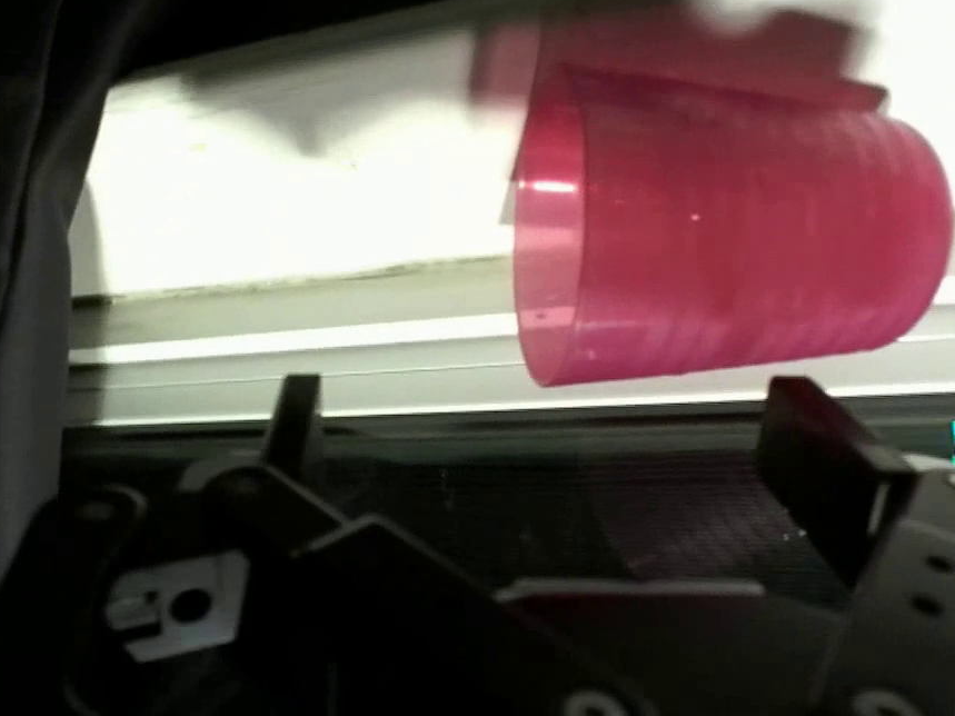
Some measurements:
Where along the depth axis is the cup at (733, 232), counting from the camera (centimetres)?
about 17.3 centimeters
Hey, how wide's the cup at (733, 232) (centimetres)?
about 6.4 centimeters
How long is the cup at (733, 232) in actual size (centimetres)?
about 10.7 centimeters
